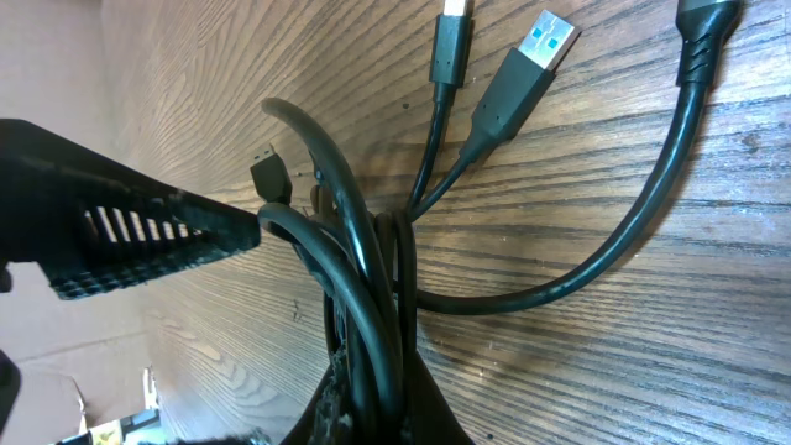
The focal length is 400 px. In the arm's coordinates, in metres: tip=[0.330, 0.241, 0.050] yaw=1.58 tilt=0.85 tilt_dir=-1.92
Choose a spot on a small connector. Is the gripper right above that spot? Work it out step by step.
Small connector: at (267, 171)
Spot straight below the gripper: (517, 307)
Offset right in the image ≈ -0.118 m
Offset up in the image ≈ 0.042 m
Image right, in the arm's axes = (cos(yaw), sin(yaw)) = (cos(1.58), sin(1.58)) = (-0.009, 1.000)
Image up, in the arm's axes = (-sin(yaw), cos(yaw)) = (-1.000, -0.009)
Move = offset right × image right + offset up × image up = -0.118 × (-0.009, 1.000) + 0.042 × (-1.000, -0.009) = (-0.041, -0.118) m
Target = tip + move = (0.330, 0.241) + (-0.041, -0.118) = (0.289, 0.123) m
Length of the move = √((-0.041)² + (-0.118)²) = 0.125 m
Lined up (within 0.02 m)? 0.125 ≥ 0.02, so no
